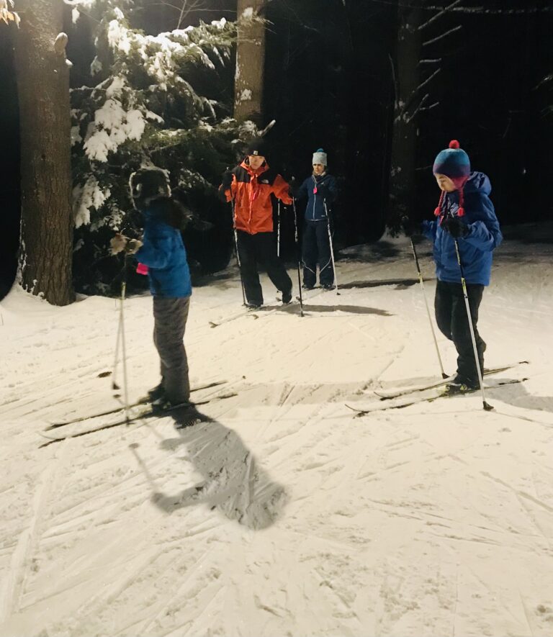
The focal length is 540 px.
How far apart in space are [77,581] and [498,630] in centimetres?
203

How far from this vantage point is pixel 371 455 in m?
3.95

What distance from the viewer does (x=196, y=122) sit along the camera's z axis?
32.3 ft

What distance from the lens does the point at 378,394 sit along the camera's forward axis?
5.08 meters

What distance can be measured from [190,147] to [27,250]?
3289 millimetres

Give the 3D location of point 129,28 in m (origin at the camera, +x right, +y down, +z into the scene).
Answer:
(-2.34, -4.61, 8.54)

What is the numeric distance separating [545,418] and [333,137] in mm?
14852

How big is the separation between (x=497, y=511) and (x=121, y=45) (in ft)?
26.9

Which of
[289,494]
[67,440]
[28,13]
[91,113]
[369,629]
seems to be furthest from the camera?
[91,113]

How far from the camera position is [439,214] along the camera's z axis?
15.7ft

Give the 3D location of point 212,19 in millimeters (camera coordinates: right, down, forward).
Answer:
(-1983, -9215, 16547)

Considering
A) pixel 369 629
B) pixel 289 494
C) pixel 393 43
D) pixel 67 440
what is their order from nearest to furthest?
pixel 369 629, pixel 289 494, pixel 67 440, pixel 393 43

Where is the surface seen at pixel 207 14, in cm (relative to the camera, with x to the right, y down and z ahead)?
(-214, -936, 1653)

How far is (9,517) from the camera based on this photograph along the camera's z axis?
10.8 feet

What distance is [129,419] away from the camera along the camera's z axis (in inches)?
184

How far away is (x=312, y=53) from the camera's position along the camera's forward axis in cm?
1858

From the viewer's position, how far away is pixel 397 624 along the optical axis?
242 centimetres

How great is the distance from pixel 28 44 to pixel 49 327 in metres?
4.06

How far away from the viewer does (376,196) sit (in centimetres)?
2038

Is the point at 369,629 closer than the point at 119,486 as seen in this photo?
Yes

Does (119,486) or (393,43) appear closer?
(119,486)

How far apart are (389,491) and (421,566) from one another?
72cm

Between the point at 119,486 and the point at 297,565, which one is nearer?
the point at 297,565
